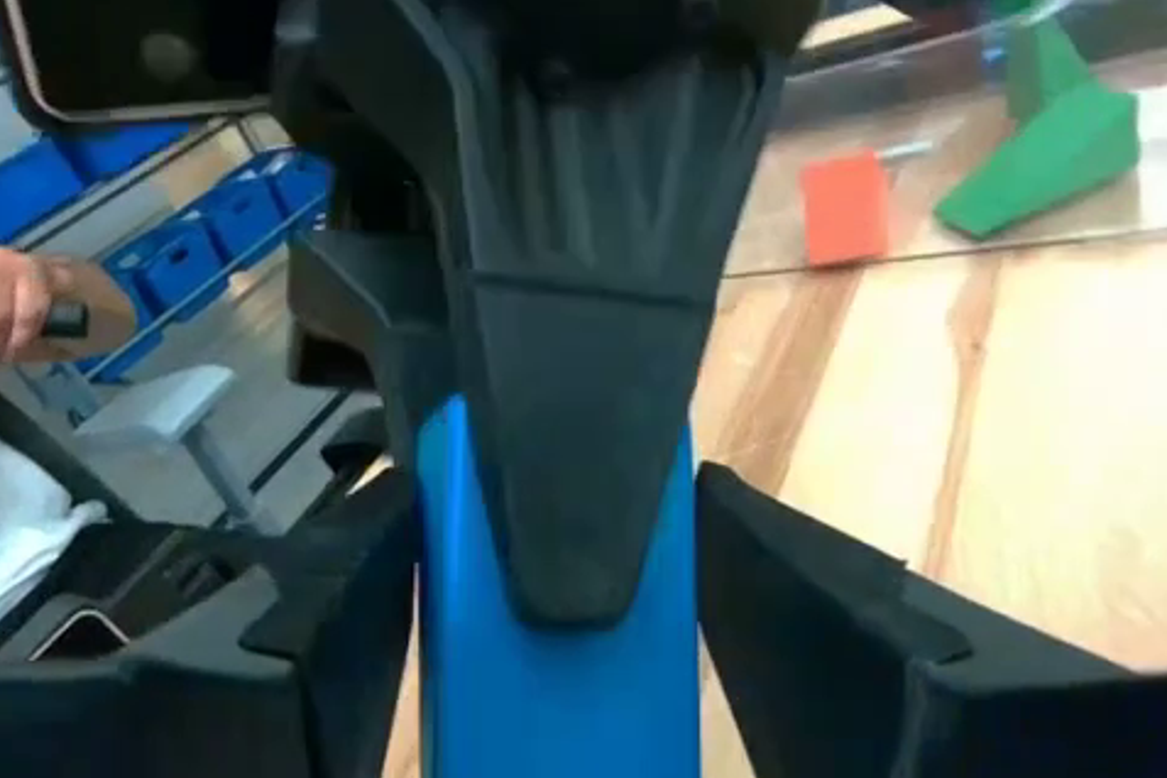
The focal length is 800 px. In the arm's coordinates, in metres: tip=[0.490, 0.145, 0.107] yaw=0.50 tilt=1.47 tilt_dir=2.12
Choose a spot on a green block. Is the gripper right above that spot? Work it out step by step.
Green block: at (1072, 150)
Going straight down, the gripper lands at: (563, 495)
Offset right in the image ≈ 0.180 m
Offset up in the image ≈ 0.191 m
Image right, in the arm's axes = (cos(yaw), sin(yaw)) = (cos(0.50), sin(0.50)) = (0.878, 0.479)
Image up, in the arm's axes = (-sin(yaw), cos(yaw)) = (-0.479, 0.878)
Move = offset right × image right + offset up × image up = 0.180 × (0.878, 0.479) + 0.191 × (-0.479, 0.878) = (0.067, 0.254) m
New position = tip + move = (0.490, 0.145) + (0.067, 0.254) = (0.557, 0.399) m
Length of the move = √(0.067² + 0.254²) = 0.263 m
Lined up (within 0.02 m)? 0.263 ≥ 0.02, so no
